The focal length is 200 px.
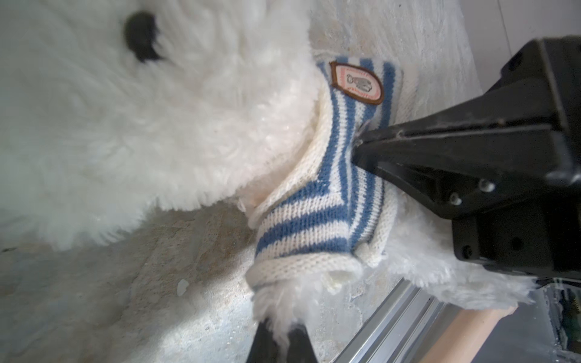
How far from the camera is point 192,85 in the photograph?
60 millimetres

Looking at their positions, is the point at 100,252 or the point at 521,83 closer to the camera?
the point at 521,83

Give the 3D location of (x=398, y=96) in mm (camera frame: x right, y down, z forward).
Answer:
(78, -60, 135)

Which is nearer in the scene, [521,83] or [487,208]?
[521,83]

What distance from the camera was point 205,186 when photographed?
78mm

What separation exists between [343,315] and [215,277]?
0.135 m

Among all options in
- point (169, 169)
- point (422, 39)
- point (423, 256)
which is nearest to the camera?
point (169, 169)

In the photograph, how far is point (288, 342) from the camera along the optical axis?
0.217 feet

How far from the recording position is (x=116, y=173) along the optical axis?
66mm

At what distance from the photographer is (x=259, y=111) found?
0.238 ft

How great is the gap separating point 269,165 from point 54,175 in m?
0.070

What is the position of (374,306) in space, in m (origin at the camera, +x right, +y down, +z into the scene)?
(0.104, 0.117, 0.224)

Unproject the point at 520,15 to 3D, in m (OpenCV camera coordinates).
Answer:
(0.515, -0.358, 0.439)

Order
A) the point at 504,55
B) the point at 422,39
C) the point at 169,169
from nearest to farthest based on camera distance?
1. the point at 169,169
2. the point at 422,39
3. the point at 504,55

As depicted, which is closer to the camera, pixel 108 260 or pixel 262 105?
pixel 262 105

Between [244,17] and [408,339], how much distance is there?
1.070 ft

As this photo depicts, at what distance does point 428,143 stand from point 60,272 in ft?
0.648

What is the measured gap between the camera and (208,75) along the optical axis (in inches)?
2.38

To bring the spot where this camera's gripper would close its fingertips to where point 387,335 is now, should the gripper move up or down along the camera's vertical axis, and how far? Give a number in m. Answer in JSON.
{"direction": "down", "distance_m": 0.099}

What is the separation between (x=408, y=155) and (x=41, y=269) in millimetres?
195

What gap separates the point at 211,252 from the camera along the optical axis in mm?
145

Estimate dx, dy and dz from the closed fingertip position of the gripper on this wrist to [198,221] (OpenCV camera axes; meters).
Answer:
(-0.057, -0.033, 0.048)

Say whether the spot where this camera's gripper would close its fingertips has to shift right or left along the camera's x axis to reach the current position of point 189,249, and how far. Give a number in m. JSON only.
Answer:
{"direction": "left", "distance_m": 0.061}

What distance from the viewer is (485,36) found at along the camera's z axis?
0.480 metres

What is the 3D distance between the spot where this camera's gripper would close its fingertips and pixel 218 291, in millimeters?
68

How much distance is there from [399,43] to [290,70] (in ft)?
1.098

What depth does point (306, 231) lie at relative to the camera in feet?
0.281
